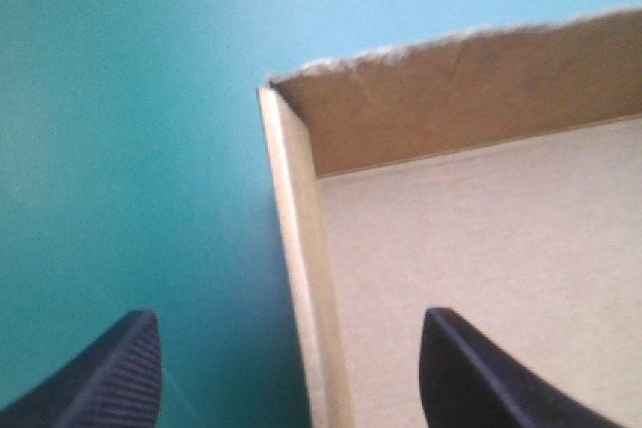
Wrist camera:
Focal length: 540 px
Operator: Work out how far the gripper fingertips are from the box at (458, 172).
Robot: About 14.5 centimetres.
